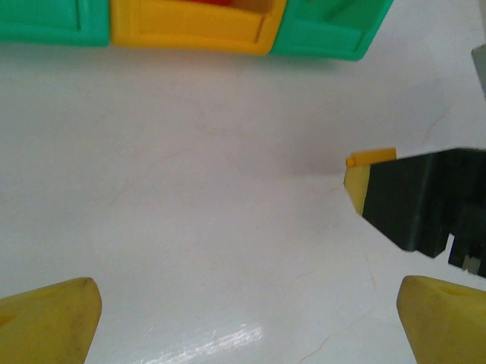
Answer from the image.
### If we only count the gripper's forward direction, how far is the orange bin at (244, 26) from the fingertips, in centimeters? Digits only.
17.0

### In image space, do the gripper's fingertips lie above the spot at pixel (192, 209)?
no

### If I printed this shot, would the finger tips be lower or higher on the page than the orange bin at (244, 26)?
lower

